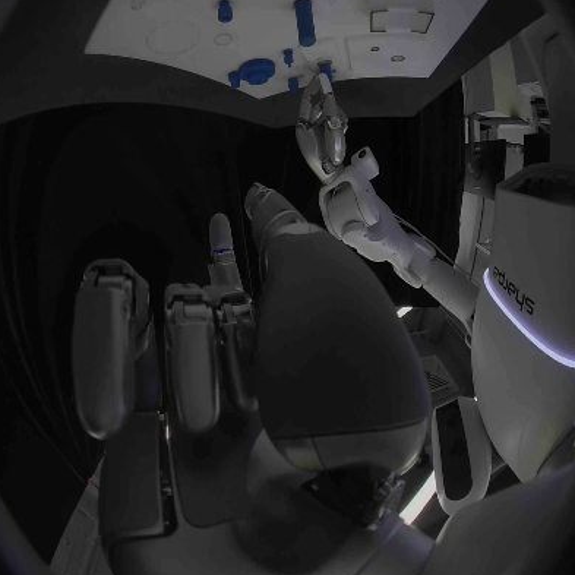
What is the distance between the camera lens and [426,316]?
8.198 ft

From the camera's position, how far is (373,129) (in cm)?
105.2

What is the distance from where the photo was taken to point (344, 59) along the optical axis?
22.5 cm

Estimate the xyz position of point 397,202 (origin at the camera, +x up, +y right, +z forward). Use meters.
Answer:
(0.464, 0.792, 1.236)

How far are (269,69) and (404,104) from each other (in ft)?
1.53

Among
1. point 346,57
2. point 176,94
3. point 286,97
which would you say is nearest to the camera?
point 346,57

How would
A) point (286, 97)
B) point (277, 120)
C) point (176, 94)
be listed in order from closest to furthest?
1. point (176, 94)
2. point (286, 97)
3. point (277, 120)

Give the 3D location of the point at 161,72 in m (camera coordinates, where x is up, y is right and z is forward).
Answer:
(0.257, -0.184, 0.181)

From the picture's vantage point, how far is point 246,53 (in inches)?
7.73

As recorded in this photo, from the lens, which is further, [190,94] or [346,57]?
[190,94]

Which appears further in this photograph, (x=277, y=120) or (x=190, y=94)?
(x=277, y=120)

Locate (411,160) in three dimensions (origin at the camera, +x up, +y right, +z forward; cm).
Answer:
(69.3, 90.4, 113.1)

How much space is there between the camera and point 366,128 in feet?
3.41

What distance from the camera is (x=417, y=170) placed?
1.15 metres

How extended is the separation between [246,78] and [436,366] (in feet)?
10.14

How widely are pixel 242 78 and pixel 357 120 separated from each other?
3.481 ft

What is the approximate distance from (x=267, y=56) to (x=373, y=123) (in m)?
1.17

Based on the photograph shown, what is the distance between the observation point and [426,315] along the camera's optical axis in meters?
2.49

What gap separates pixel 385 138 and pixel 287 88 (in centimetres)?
108.5

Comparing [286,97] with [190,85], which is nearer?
[190,85]

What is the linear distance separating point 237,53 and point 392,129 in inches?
52.69

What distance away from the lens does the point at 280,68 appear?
257 mm

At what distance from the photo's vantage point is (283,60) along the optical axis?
0.761 feet
